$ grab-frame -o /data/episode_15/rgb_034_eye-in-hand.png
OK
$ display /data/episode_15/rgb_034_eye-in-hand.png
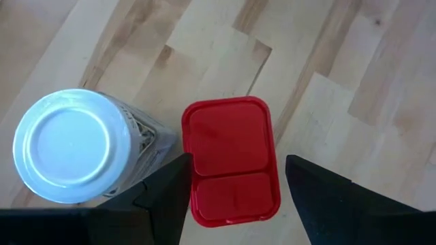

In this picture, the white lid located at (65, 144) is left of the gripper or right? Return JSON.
{"answer": "left"}
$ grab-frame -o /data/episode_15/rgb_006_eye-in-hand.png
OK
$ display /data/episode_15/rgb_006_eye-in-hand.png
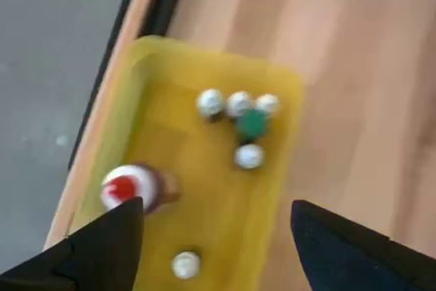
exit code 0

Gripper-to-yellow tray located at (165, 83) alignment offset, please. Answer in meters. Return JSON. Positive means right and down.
{"right_m": -0.031, "down_m": -0.018}
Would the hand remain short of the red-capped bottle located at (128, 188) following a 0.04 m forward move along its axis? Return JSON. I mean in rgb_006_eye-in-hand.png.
{"answer": true}
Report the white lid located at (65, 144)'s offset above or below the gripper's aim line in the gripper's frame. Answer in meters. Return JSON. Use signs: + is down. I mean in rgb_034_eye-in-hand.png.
{"down_m": -0.020}
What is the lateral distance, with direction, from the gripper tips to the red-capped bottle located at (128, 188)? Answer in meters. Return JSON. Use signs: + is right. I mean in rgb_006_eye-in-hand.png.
{"right_m": -0.043}
